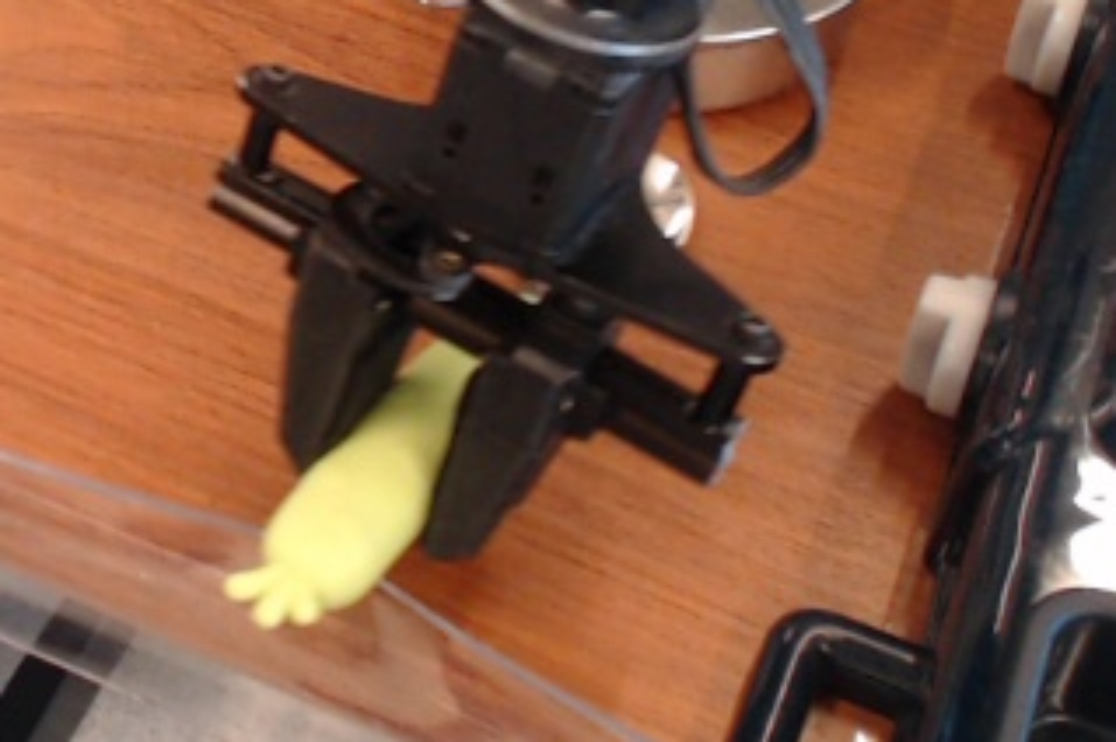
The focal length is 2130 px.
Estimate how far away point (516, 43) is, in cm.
32.3
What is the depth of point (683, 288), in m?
0.350
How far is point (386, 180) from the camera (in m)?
0.358
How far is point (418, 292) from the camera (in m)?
0.370
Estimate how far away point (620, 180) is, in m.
0.362
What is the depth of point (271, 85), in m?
0.373
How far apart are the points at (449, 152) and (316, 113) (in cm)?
3.1
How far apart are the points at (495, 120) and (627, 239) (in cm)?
3.6
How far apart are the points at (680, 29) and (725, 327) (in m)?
0.051
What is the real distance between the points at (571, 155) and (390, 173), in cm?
3.6
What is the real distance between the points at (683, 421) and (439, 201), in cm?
5.4
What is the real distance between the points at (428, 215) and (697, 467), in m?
0.061
